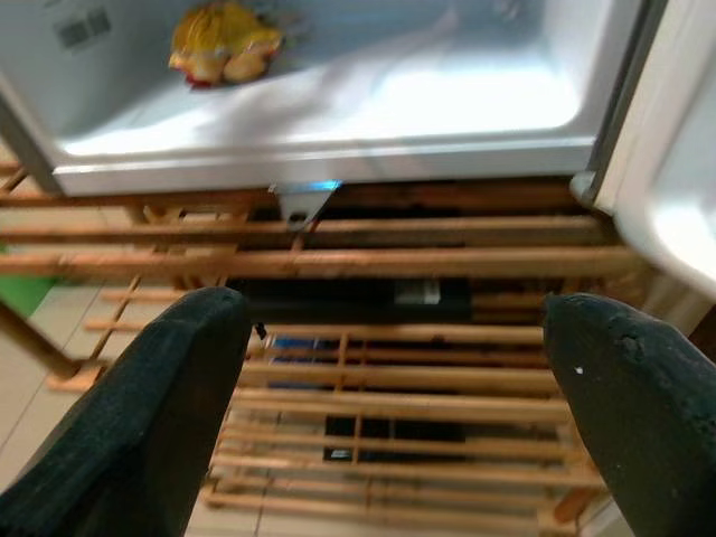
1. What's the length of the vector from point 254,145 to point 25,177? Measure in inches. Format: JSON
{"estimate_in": 8.4}
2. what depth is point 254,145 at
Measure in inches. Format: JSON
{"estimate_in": 11.9}
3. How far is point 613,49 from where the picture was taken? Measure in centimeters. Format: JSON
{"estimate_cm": 23.1}
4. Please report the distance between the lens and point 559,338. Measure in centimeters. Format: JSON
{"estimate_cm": 9.4}
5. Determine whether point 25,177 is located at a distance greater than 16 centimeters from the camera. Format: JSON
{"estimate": true}
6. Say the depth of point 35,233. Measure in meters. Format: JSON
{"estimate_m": 0.326}
